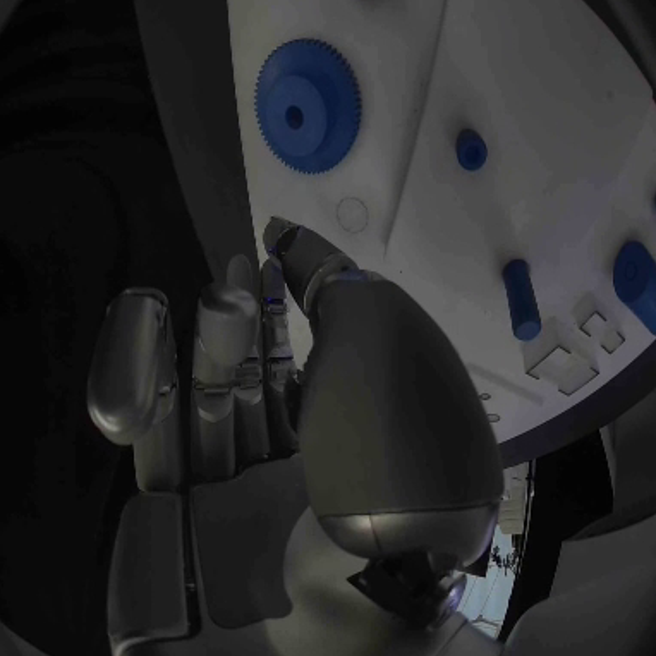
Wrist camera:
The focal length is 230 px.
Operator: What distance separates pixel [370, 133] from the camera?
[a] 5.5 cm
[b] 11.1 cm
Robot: b
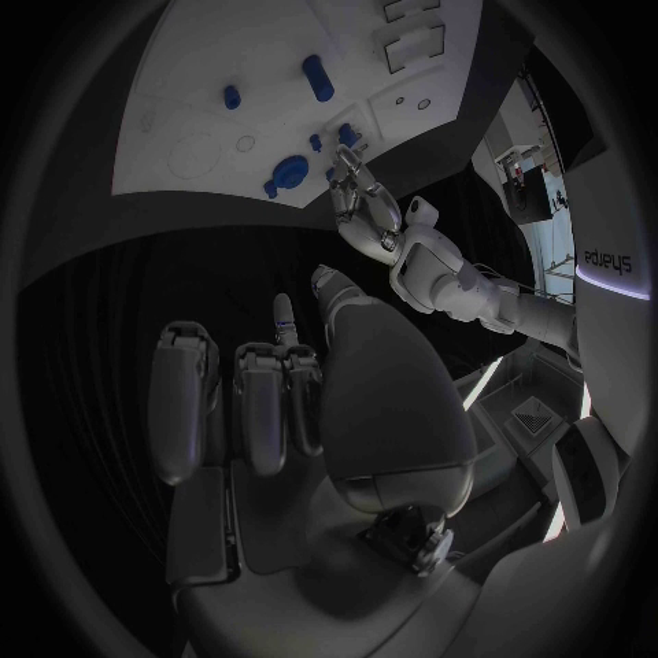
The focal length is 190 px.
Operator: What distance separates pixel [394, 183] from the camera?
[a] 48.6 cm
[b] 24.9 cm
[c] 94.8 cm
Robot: a
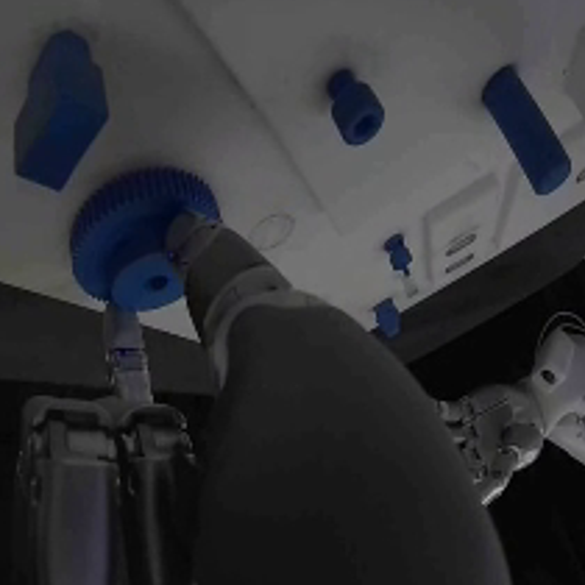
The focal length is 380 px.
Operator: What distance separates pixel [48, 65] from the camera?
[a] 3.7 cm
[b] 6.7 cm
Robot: b
